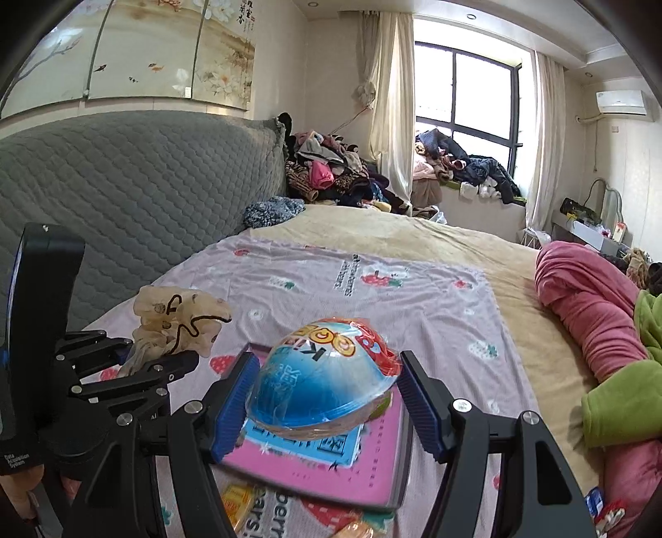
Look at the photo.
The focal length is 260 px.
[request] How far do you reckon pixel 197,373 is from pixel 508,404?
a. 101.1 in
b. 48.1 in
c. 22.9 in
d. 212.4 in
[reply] c
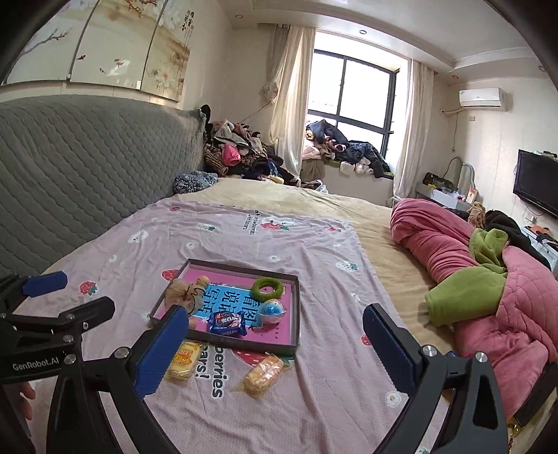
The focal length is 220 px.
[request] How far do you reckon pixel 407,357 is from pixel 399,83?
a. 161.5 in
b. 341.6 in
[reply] a
